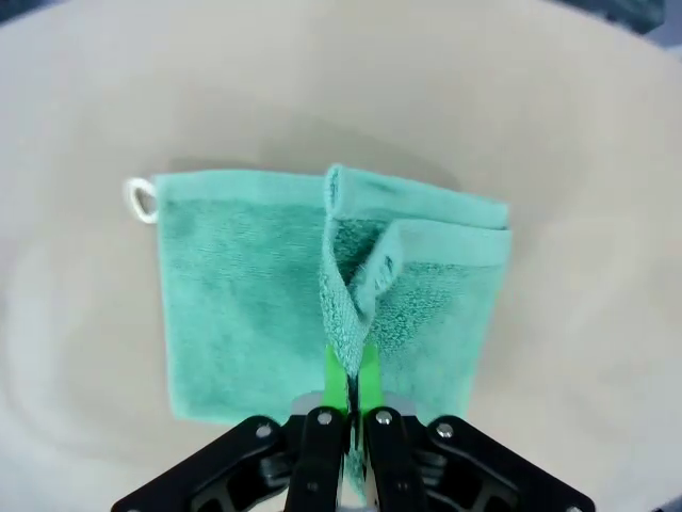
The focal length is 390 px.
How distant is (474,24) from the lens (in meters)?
0.202

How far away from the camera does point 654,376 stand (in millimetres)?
287

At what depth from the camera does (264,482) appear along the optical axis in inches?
3.74

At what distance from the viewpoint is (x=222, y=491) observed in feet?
0.276

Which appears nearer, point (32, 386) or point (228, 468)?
point (228, 468)

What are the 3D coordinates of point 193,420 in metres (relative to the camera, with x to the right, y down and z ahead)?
(-0.114, 0.119, 0.265)

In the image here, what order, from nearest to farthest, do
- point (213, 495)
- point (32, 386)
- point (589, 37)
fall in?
point (213, 495)
point (589, 37)
point (32, 386)

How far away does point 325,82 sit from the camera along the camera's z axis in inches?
8.26

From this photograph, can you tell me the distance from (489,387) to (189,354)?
0.221 metres

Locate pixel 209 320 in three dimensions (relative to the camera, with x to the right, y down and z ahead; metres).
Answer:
(-0.086, 0.036, 0.239)

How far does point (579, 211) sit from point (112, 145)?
320 mm

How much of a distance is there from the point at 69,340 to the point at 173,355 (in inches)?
3.78

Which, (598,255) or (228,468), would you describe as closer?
(228,468)

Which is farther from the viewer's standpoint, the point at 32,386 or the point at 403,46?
the point at 32,386

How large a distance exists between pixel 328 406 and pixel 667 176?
32.4 cm

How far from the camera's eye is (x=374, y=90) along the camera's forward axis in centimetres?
21.2

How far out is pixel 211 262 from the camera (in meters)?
0.227

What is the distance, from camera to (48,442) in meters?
0.274

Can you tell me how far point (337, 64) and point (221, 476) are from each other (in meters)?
0.212

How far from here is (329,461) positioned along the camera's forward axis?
0.284ft

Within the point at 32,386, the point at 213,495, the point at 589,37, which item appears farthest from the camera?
the point at 32,386

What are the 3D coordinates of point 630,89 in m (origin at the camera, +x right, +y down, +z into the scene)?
(0.221, -0.135, 0.215)

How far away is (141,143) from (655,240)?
0.395 m
